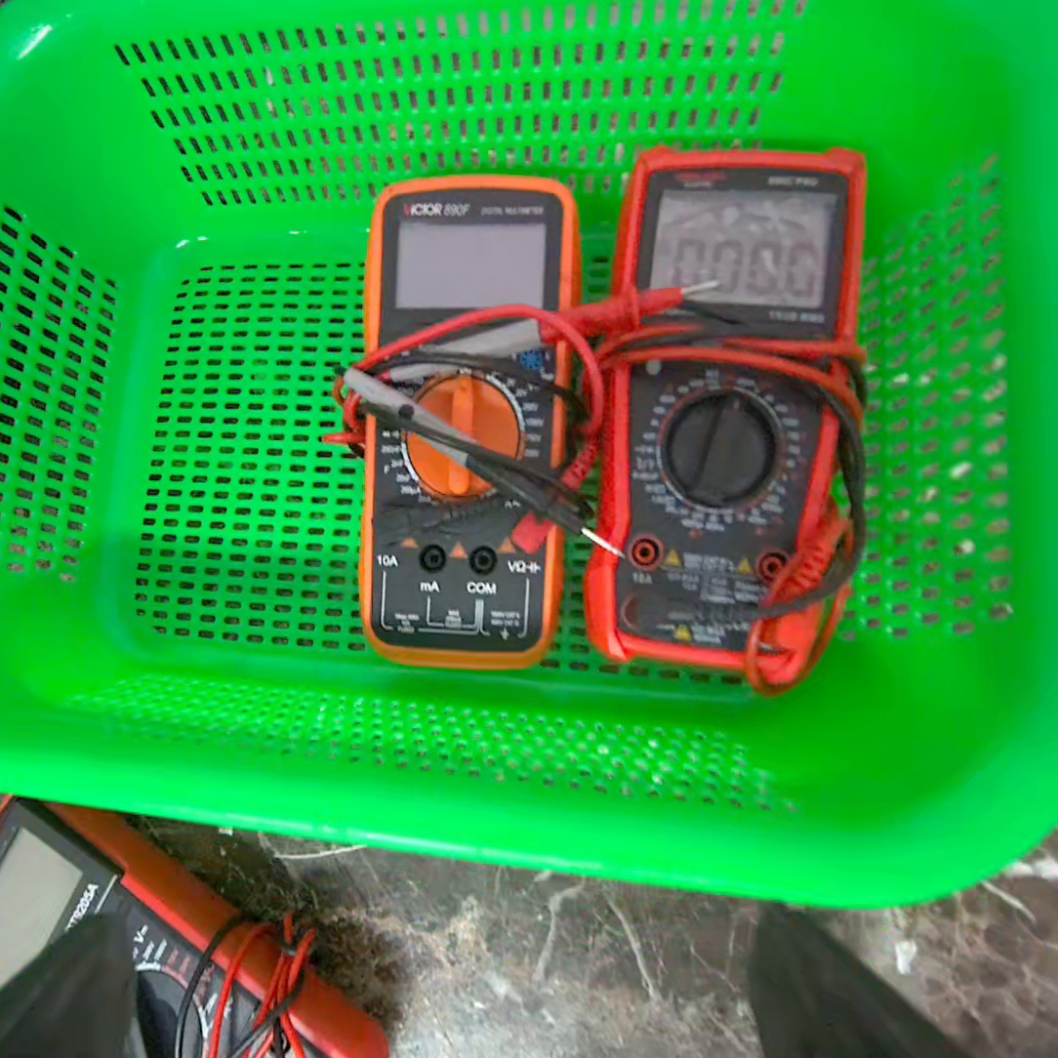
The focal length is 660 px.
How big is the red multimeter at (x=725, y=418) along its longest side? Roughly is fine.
17 centimetres.
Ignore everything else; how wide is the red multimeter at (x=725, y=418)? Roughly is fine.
8 centimetres.
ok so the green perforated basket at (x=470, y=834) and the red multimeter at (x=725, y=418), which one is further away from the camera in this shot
The red multimeter.
